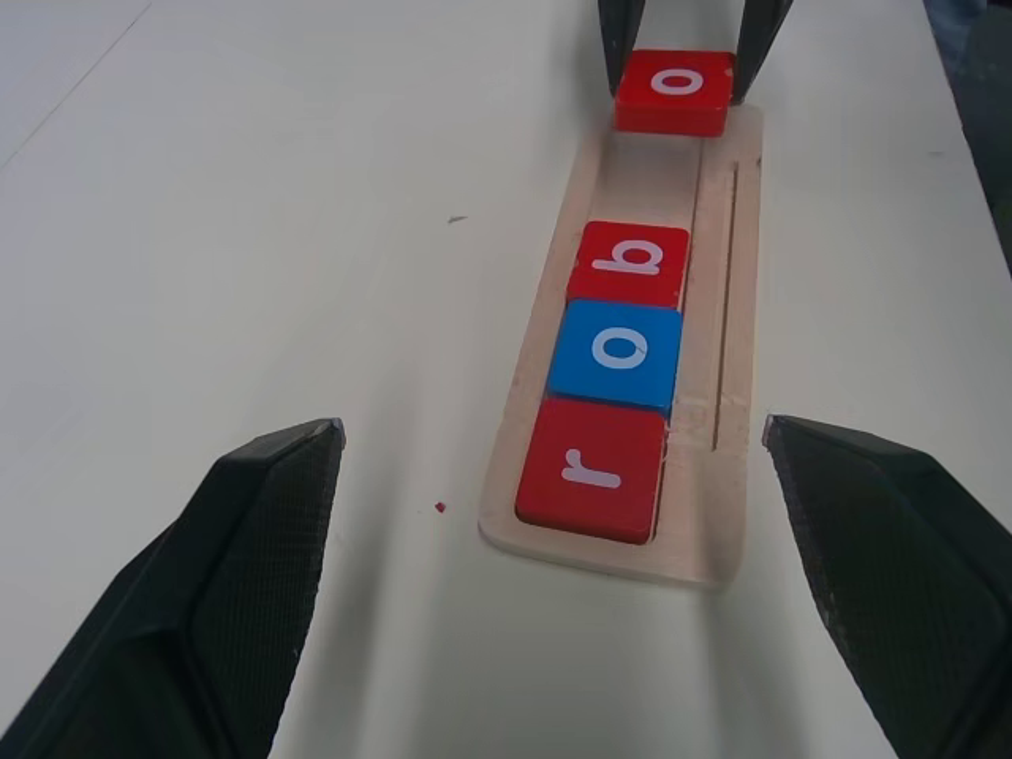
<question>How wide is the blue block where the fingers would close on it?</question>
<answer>29mm</answer>
